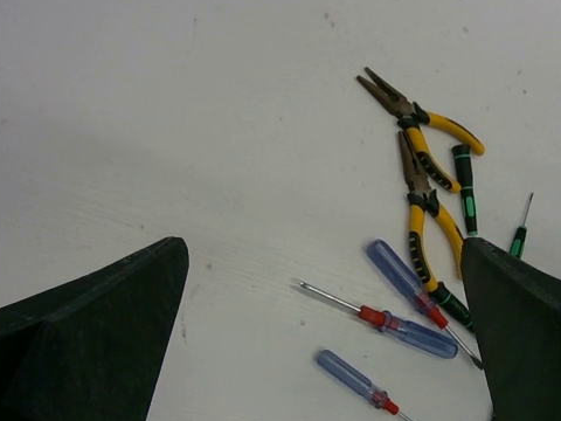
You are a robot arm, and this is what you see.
(1) Relative to my gripper, is the black-green screwdriver seen at (464, 185) on the left or the right?
Solution: Right
(2) By how much should the gripper move forward to bring its tips level with the black-green screwdriver seen at (464, 185)?
Solution: 9.2 inches
(3) Which is nearer the gripper, the blue screwdrivers seen at (414, 331) or the yellow pliers seen at (442, 122)?
Solution: The blue screwdrivers
